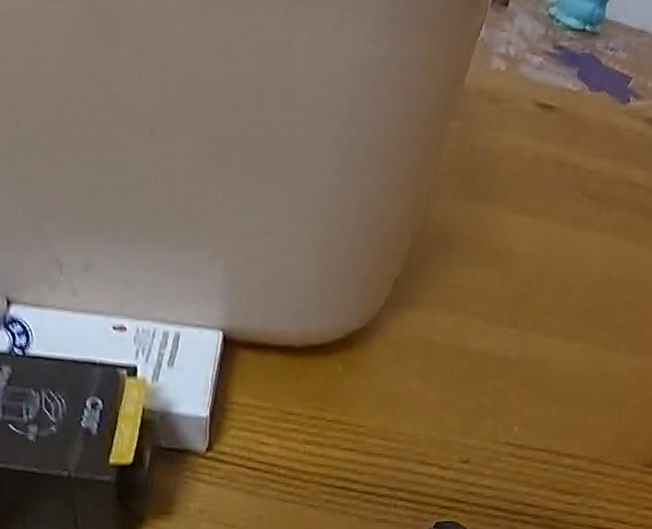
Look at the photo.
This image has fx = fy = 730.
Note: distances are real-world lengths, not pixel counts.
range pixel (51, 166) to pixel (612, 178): 274 millimeters
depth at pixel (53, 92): 144 millimeters
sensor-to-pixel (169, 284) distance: 185 millimeters
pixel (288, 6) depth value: 134 millimeters
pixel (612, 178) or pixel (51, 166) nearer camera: pixel (51, 166)
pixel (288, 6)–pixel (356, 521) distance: 119 millimeters
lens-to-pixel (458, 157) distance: 325 millimeters
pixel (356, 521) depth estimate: 175 millimeters
